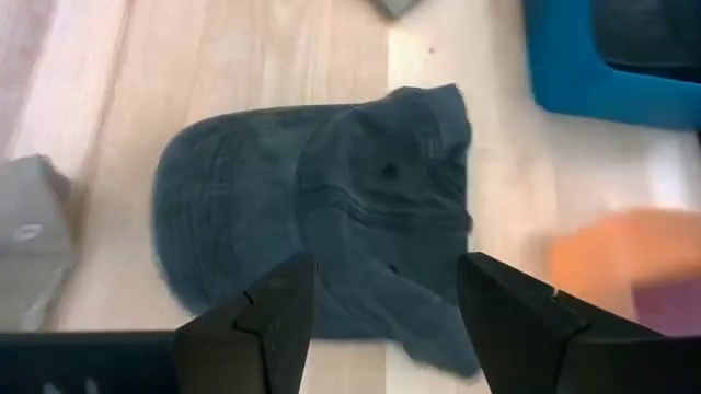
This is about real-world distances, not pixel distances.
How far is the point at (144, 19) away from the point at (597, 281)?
34 cm
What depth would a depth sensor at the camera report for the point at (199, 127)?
21 cm
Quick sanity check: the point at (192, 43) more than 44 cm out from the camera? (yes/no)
No
